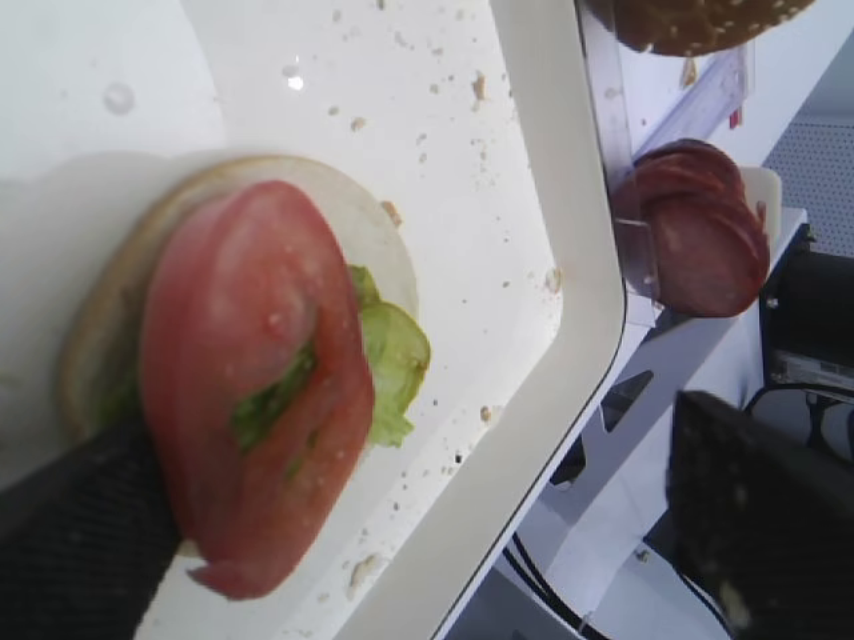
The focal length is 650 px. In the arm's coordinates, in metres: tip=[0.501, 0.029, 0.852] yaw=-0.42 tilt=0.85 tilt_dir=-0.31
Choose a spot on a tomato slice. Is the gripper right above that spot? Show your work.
Tomato slice: pixel (255, 399)
Where the gripper would land: (348, 401)
Error right in the picture ≈ -0.022 m
Error up in the picture ≈ 0.010 m
Picture right, in the arm's axes = (cos(yaw), sin(yaw)) = (cos(-0.42), sin(-0.42)) = (0.913, -0.408)
Picture up, in the arm's axes = (-sin(yaw), cos(yaw)) = (0.408, 0.913)
Move = error right · picture right + error up · picture up = -0.022 · (0.913, -0.408) + 0.010 · (0.408, 0.913) = (-0.016, 0.018) m
Goal = tip + move = (0.501, 0.029) + (-0.016, 0.018) = (0.485, 0.047) m
Length of the move = √((-0.016)² + 0.018²) = 0.024 m
Lined up (within 0.02 m)? 0.024 ≥ 0.02, so no
